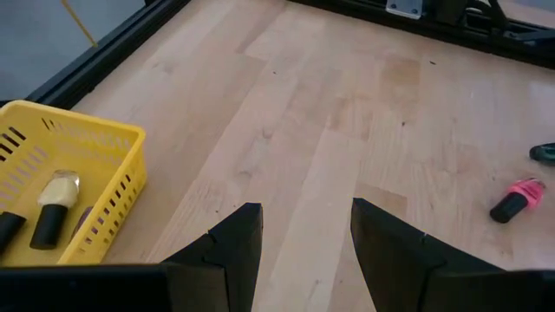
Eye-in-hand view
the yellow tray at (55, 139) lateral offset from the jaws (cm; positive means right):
-20.0
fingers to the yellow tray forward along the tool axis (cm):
12.8
